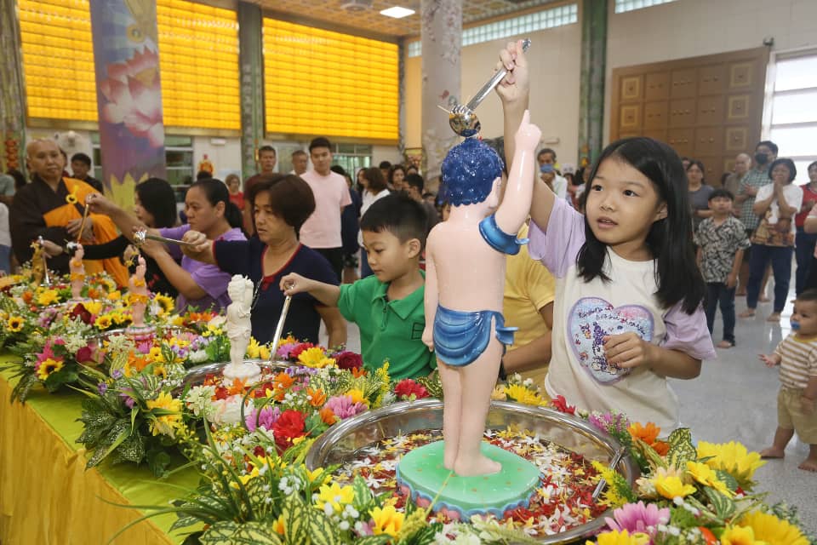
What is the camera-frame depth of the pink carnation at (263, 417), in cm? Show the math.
Edge pixels: (245, 417), (279, 417)
True span across the view ≈ 6.4 cm
Apparent span = 279 - 245 = 34 px
Focal length ≈ 580 px
Distance from the camera = focal length × true span / apparent span = 580 × 6.4 / 34 = 109.2 cm
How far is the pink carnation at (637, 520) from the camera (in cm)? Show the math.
Edge pixels: (605, 520), (669, 520)
True span across the view ≈ 7.8 cm
Apparent span = 669 - 605 = 64 px
Distance from the camera = focal length × true span / apparent span = 580 × 7.8 / 64 = 70.7 cm
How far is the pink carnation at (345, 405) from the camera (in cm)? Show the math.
Edge pixels: (323, 409), (367, 406)
True span across the view ≈ 8.5 cm
Apparent span = √((367 - 323)² + (409 - 406)²) = 44 px
Distance from the camera = focal length × true span / apparent span = 580 × 8.5 / 44 = 112.0 cm
